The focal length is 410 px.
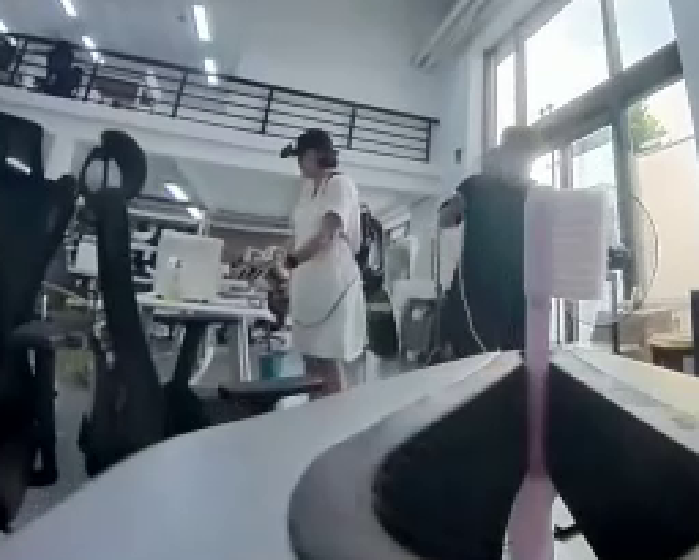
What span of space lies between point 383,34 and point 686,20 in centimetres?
546.1

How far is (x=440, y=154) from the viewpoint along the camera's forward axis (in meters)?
6.424

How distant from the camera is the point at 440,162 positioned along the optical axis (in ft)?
20.997

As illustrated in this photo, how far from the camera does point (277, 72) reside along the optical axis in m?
6.240

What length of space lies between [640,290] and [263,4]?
6.759m

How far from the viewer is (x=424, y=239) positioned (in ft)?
21.753

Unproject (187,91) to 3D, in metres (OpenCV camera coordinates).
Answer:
(-2.641, -2.656, 6.236)

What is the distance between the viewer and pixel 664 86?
2.439 metres

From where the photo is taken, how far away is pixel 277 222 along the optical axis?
879.2cm

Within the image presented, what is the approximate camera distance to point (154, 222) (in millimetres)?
6621

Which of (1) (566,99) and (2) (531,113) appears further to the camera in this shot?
(2) (531,113)

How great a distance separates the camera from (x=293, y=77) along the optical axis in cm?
627.6

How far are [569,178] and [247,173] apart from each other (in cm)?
477.3

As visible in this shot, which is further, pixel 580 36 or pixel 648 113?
pixel 580 36

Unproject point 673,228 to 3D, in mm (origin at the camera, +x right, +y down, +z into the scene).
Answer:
(2412, -265, 2516)

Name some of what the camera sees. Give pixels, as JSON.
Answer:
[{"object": "pink toothbrush", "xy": [533, 422]}]

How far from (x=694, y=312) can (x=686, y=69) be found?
6.087 ft

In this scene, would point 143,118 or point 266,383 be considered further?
point 143,118
